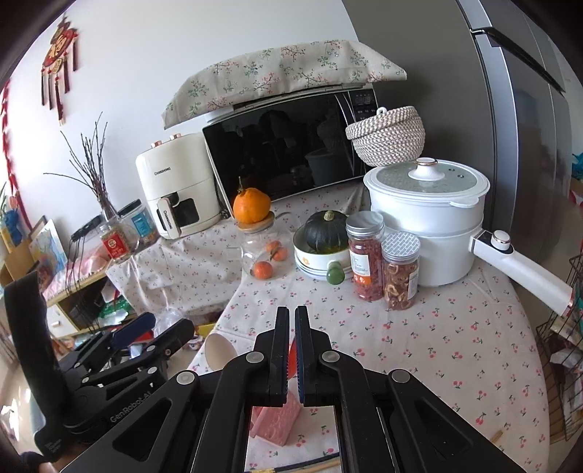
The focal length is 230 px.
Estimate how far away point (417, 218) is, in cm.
27.9
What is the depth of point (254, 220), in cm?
44.2
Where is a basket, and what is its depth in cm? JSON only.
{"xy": [391, 136], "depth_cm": 33.5}
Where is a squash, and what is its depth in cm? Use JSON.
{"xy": [251, 204], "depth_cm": 42.2}
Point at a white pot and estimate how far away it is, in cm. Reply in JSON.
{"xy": [426, 197], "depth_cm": 25.4}
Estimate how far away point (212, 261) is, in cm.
63.8
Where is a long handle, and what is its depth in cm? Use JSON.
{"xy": [486, 248], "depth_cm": 24.2}
